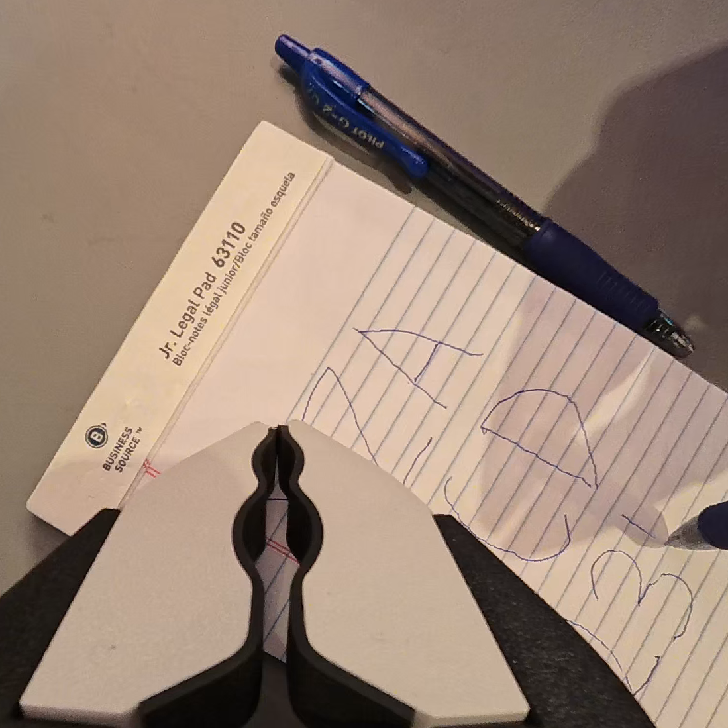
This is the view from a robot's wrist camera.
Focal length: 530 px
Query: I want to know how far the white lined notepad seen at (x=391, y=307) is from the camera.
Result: about 15.9 centimeters
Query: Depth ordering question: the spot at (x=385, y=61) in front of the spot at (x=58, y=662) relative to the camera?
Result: nope
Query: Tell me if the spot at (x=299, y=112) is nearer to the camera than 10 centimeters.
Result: nope
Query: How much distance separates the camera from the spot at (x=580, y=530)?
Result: about 15.4 centimeters
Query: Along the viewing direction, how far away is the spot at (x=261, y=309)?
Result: about 15.2 centimeters
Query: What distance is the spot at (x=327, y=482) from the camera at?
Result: about 10.2 centimeters
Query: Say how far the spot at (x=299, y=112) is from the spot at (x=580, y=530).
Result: about 14.3 centimeters
